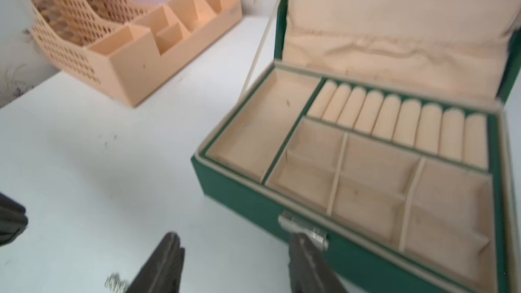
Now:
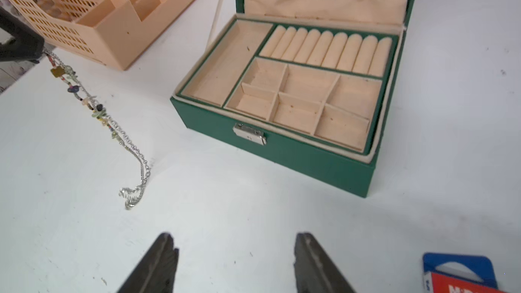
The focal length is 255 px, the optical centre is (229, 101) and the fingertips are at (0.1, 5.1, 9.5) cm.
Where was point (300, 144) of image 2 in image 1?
[390, 266]
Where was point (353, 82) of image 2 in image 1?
[445, 170]
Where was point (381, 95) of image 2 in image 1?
[498, 201]
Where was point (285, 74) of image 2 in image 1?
[345, 146]
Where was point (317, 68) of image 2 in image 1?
[389, 143]
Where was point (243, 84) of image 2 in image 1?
[288, 153]
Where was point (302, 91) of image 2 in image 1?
[371, 173]
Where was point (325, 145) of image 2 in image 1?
[433, 277]
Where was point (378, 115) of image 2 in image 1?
[506, 236]
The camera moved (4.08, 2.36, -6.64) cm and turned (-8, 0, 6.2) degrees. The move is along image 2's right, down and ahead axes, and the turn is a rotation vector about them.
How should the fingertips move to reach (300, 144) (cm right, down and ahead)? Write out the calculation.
Same point in image 1: (390, 266)
Lens distortion: small
With the camera's turn undone = (390, 266) rotated by (8, 0, -6.2) degrees = (393, 203)
Disparity in x = 393 - 300 = 93 px
Pixels from centre = 393 - 229 = 164 px
Depth = (focal length * move right - pixels from centre * move ahead) / disparity = (255 * 4.08 - 164 * (-6.64)) / 93 = (1040.4 - (-1088.96)) / 93 = 2129.36 / 93 = 22.9 cm
Right of the camera ≈ 6.4 cm
Down from the camera ≈ 3.6 cm
From the fingertips = (right, down, depth) - fingertips = (6.4, 3.6, 22.9) - (0.1, 5.1, 9.5) = (6.3, -1.5, 13.4) cm
Would the fingertips close on that exact spot? no
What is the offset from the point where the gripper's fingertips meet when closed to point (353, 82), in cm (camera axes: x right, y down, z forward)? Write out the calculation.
Same point in image 1: (445, 170)
Lens distortion: small
With the camera's turn undone = (445, 170) rotated by (8, 0, -6.2) degrees = (445, 110)
Disparity in x = 445 - 353 = 92 px
Pixels from centre = 445 - 229 = 216 px
Depth = (focal length * move right - pixels from centre * move ahead) / disparity = (255 * 4.08 - 216 * (-6.64)) / 92 = (1040.4 - (-1434.24)) / 92 = 2474.64 / 92 = 26.9 cm
Right of the camera = (x - centre x) * depth / focal length = (353 - 229) * 26.9 / 255 = 13.1 cm
Down from the camera = (y - centre y) * depth / focal length = (82 - 101) * 26.9 / 255 = -2.0 cm
From the fingertips = (right, down, depth) - fingertips = (13.1, -2.0, 26.9) - (0.1, 5.1, 9.5) = (13.0, -7.1, 17.4) cm
Would the fingertips close on that exact spot? no
